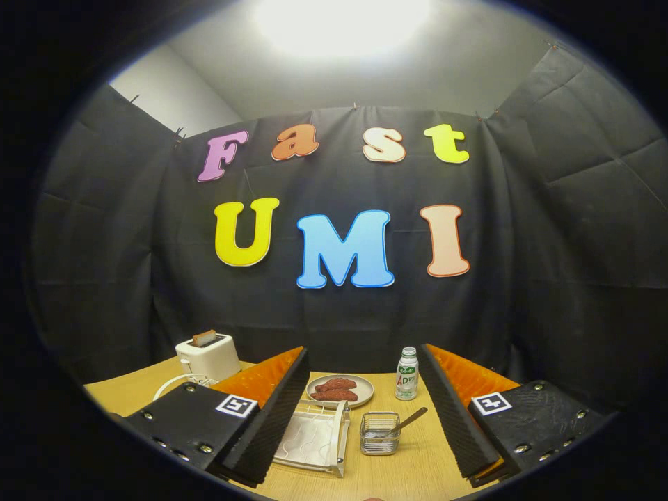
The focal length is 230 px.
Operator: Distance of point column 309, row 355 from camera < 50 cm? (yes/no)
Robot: no
